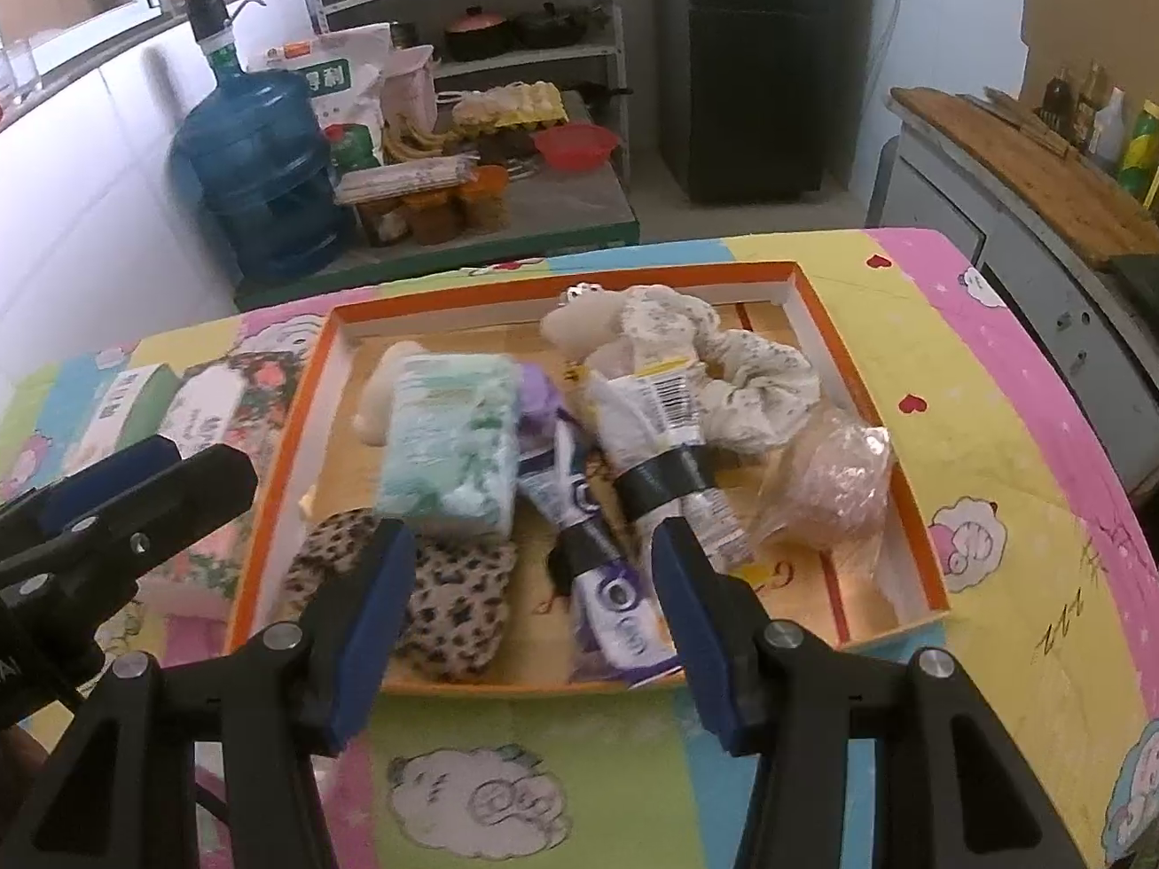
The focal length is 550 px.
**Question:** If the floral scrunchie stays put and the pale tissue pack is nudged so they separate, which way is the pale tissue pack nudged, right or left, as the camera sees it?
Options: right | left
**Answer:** left

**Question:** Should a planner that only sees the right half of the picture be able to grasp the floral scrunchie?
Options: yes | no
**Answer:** yes

